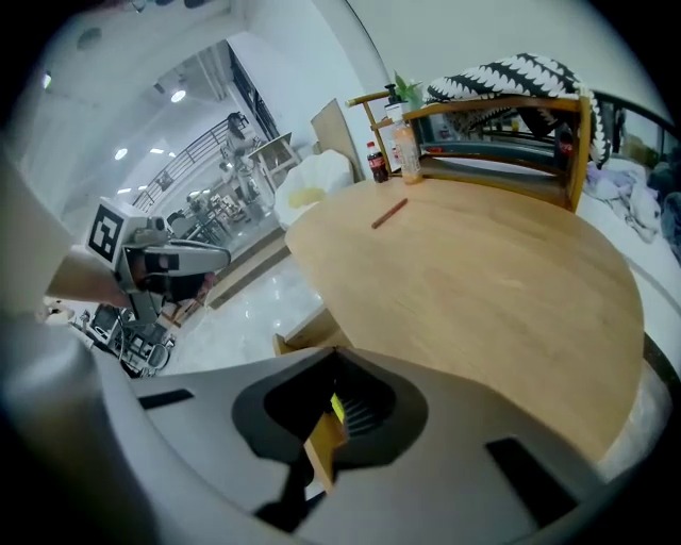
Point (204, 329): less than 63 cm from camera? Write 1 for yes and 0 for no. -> 0
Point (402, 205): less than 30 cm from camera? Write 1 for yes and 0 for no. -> 0
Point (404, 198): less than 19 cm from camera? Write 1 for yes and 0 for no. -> 0
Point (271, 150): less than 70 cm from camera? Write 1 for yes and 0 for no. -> 0
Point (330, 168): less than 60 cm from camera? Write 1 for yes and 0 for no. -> 0
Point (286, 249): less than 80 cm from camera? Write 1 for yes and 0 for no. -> 0
